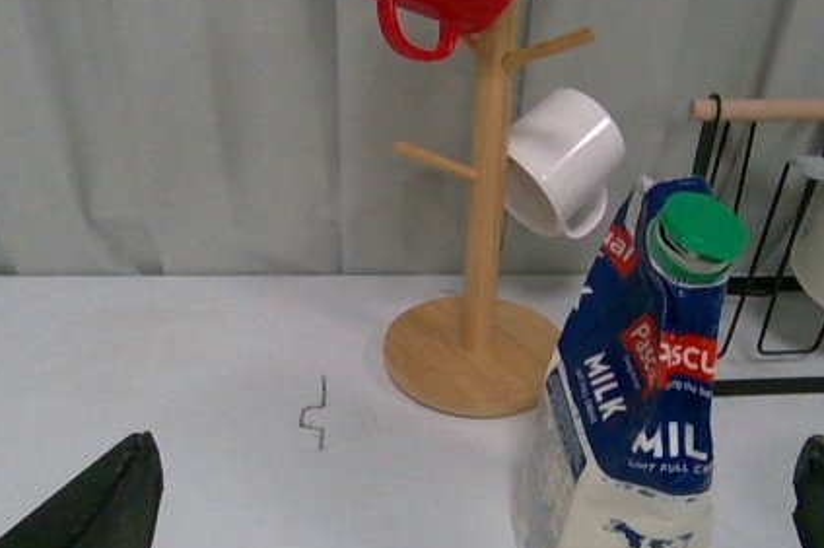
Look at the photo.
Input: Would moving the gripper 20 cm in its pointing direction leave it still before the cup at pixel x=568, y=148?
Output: Yes.
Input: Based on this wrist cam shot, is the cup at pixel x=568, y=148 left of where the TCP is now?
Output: No.
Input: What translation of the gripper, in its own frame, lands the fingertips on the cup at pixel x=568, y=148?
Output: Right by 9.7 cm, down by 9.6 cm, forward by 36.5 cm.
